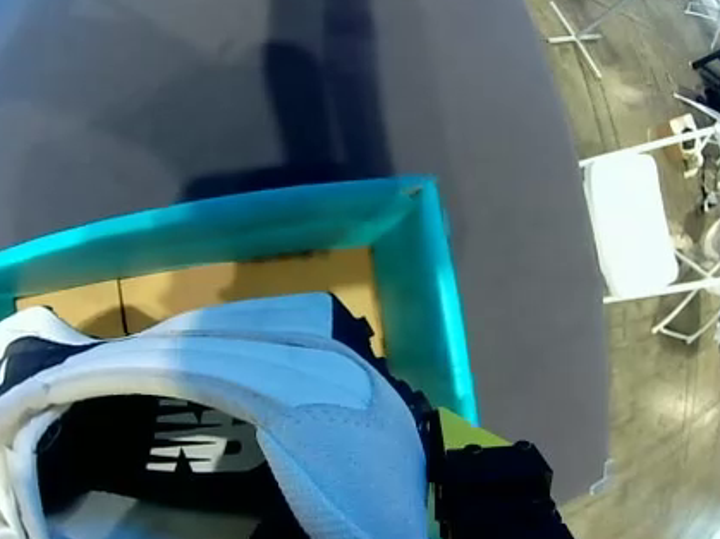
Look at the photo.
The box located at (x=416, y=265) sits 0.17 metres from the camera.
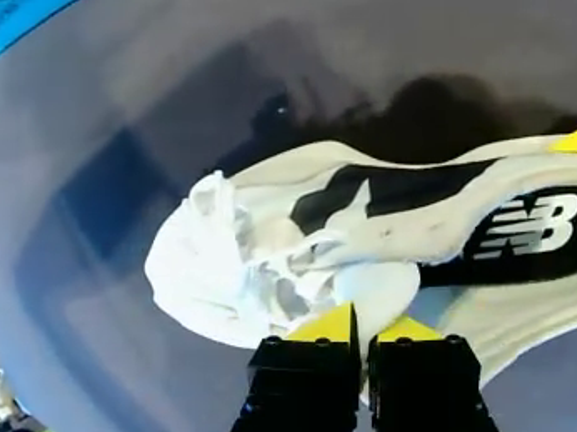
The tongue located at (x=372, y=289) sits 0.11 metres from the camera.
